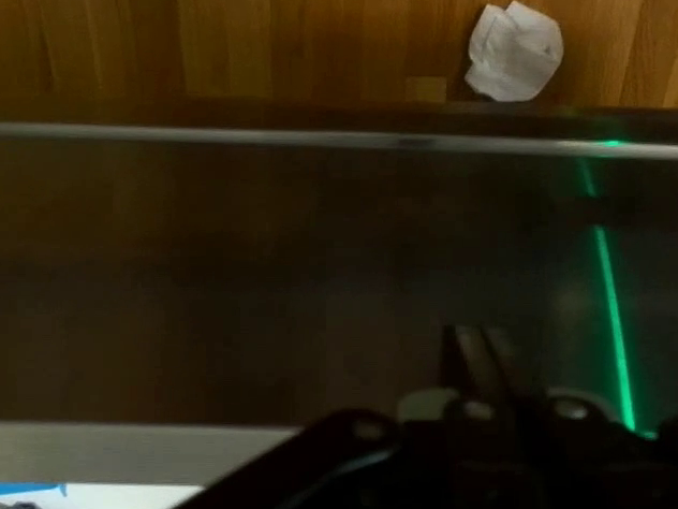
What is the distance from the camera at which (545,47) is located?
0.974 m

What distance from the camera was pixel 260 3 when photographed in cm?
97.5

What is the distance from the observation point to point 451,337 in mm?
161

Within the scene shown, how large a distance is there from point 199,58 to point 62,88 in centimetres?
18.7

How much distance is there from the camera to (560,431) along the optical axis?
0.121m

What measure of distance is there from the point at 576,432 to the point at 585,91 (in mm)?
977

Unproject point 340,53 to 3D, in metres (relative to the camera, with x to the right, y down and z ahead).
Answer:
(0.002, -0.252, 1.004)

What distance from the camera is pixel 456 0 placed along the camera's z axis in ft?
3.174

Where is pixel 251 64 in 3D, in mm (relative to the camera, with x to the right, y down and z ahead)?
(-111, -240, 1013)

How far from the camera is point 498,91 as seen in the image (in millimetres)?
999

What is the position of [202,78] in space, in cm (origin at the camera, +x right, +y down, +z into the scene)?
(-17.6, -22.5, 102.5)

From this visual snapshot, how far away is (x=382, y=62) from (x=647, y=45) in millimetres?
329

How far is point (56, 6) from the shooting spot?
98.2 cm

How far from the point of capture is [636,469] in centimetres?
10.3

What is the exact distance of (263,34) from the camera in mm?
993
